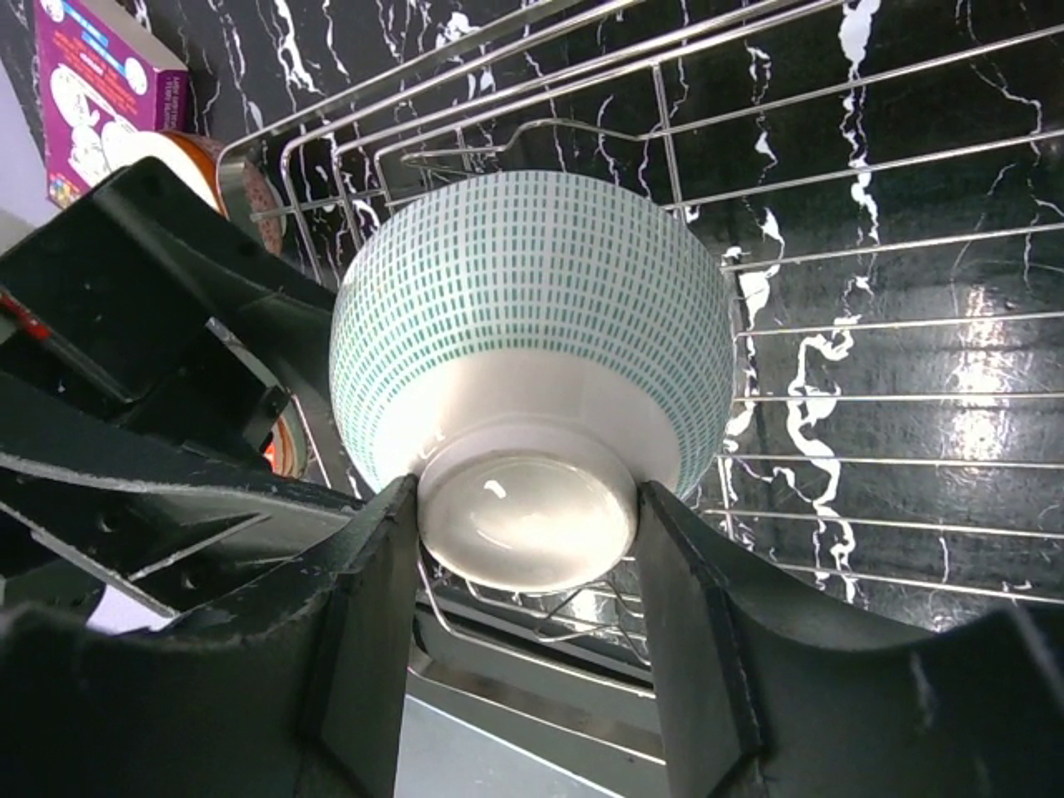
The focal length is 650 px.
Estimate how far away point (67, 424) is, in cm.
15.8
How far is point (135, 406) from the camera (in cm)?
19.5
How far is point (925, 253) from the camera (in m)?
0.258
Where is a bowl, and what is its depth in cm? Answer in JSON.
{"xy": [529, 353], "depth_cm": 13.2}
